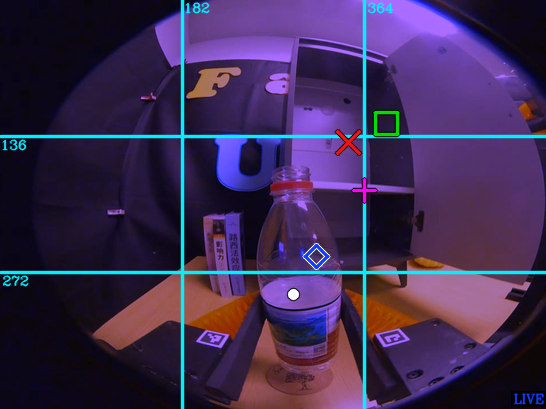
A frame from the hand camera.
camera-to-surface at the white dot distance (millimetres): 94
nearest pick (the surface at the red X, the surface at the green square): surface at the green square
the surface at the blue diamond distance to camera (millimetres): 99
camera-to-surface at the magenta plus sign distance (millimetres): 379
